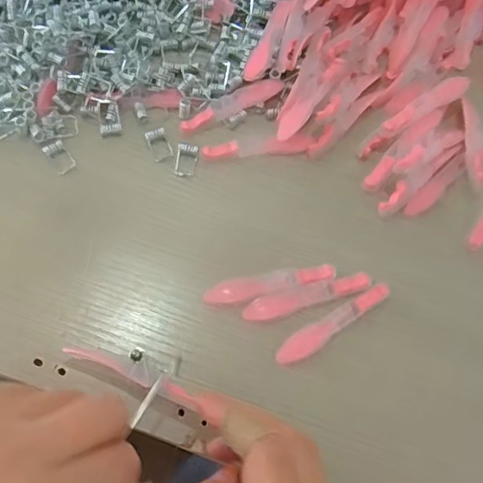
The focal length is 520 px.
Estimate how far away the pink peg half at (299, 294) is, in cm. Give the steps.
Opposite edges: (242, 314), (371, 280)
True size: about 7.8 cm
Size in the image = sqrt((371 - 242)^2 + (314 - 280)^2) = 133 px
Distance = focal length * true size / size in the image = 520 * 7.8 / 133 = 30.5 cm
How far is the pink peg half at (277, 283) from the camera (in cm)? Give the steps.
Opposite edges: (203, 298), (335, 271)
True size: about 8.0 cm
Size in the image = sqrt((335 - 203)^2 + (298 - 271)^2) = 135 px
Distance = focal length * true size / size in the image = 520 * 8.0 / 135 = 30.8 cm
